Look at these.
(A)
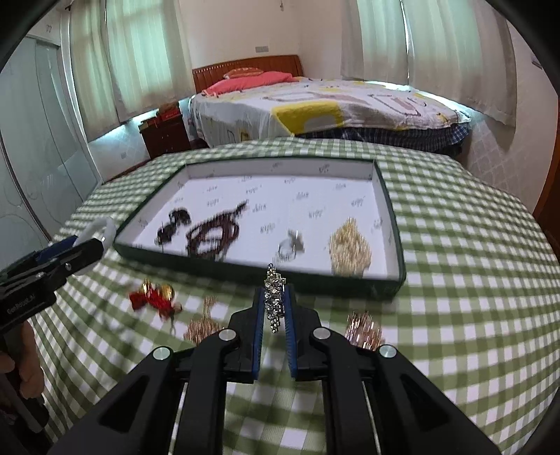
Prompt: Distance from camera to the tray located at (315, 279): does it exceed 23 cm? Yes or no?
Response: no

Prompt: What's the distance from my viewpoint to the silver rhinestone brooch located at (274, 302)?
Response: Maybe 12.1 cm.

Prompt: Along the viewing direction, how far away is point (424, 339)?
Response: Estimated at 12.6 cm.

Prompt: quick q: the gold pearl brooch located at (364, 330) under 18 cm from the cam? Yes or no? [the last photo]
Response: yes

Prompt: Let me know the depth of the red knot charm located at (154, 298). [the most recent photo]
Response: Somewhere near 18.1 cm.

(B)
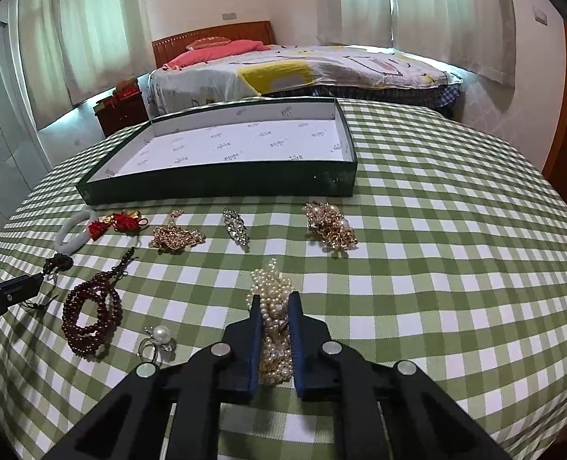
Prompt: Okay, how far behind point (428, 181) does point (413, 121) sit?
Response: It's 13.2 cm farther away.

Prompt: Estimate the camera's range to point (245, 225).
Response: That's 19.0 cm.

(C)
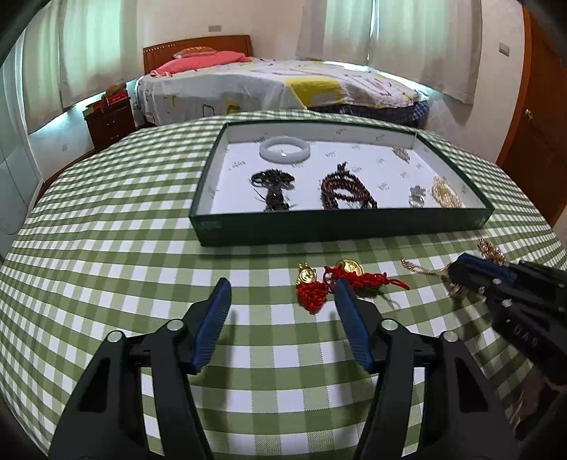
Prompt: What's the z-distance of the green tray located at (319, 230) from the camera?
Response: Estimated at 16.5 cm.

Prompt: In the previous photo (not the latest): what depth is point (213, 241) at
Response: I'd estimate 18.0 cm.

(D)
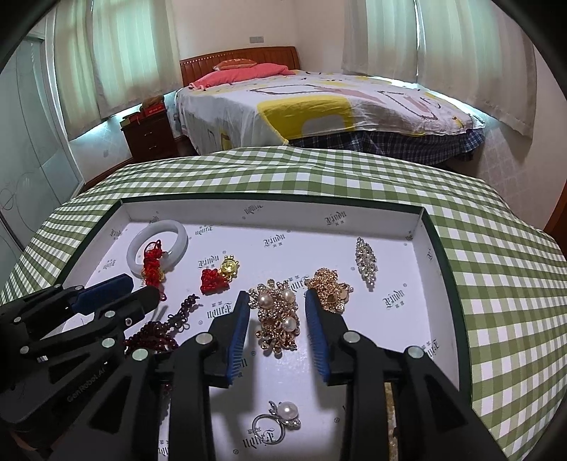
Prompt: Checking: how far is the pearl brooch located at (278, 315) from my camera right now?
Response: It's about 13.2 cm away.

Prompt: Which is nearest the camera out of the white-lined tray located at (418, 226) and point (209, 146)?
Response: Closer: the white-lined tray located at (418, 226)

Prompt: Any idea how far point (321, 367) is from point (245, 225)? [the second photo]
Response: About 13.7 cm, straight-line.

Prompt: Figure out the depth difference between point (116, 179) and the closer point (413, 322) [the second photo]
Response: 9.2 cm more distance.

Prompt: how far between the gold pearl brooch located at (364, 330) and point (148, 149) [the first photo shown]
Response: Somewhere around 229.4 cm.

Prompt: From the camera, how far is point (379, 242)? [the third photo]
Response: It's about 17.8 cm away.

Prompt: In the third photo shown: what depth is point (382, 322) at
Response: About 7.4 cm.

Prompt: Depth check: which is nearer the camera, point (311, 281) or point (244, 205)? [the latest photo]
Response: Looks like point (311, 281).

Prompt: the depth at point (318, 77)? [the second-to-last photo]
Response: Approximately 54.5 cm.

